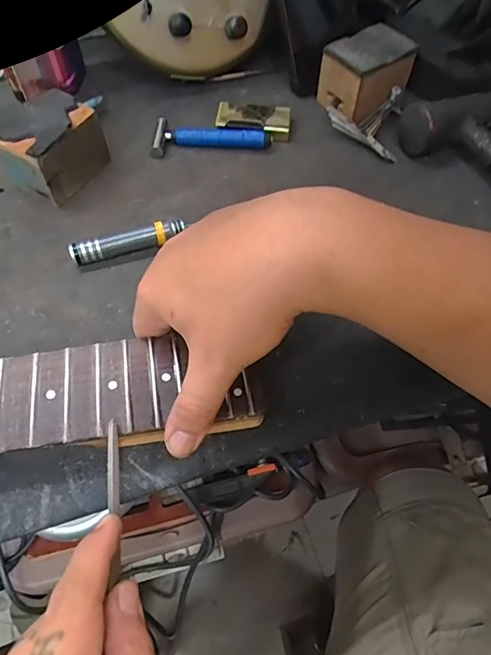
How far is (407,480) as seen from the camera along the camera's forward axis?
1.761 ft

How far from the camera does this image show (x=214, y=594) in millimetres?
902

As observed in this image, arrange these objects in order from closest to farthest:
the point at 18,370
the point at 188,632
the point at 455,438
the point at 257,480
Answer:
the point at 18,370 → the point at 257,480 → the point at 455,438 → the point at 188,632

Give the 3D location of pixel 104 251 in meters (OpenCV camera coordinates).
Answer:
(-0.108, -0.058, 0.350)

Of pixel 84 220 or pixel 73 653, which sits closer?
pixel 73 653

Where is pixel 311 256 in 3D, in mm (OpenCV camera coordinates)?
(31, -34, 217)

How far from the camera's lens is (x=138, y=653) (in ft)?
0.660

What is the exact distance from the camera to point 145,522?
59.0 cm

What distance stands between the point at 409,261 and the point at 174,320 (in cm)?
12.6

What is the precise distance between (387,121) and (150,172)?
0.234 m

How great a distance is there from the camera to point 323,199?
0.229m

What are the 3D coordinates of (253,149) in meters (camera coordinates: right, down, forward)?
(0.007, -0.165, 0.423)

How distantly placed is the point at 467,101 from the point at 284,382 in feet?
1.022

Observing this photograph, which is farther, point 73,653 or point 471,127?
point 471,127

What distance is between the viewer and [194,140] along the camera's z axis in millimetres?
414

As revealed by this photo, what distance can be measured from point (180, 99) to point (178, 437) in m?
0.355

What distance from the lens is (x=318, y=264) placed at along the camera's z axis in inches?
8.57

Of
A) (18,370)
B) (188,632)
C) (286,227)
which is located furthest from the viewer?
(188,632)

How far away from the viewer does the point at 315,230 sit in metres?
0.220

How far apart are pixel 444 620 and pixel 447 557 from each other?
0.187 ft

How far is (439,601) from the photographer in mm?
425

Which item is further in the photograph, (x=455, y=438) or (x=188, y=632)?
(x=188, y=632)

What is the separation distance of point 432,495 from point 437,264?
14.89 inches
